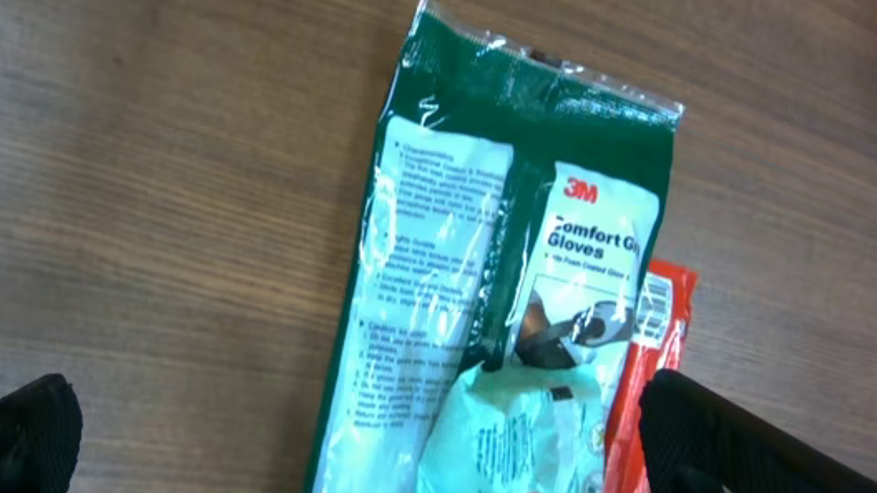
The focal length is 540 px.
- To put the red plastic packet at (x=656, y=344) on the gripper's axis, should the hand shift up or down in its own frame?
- down
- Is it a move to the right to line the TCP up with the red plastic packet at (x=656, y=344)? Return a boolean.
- true
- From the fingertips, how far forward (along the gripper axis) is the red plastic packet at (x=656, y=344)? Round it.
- 12 cm
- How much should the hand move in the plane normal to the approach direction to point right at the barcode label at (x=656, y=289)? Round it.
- right by 13 cm; down by 6 cm
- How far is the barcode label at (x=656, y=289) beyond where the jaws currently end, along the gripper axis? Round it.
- 13 cm
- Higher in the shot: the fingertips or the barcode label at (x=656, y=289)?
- the barcode label at (x=656, y=289)
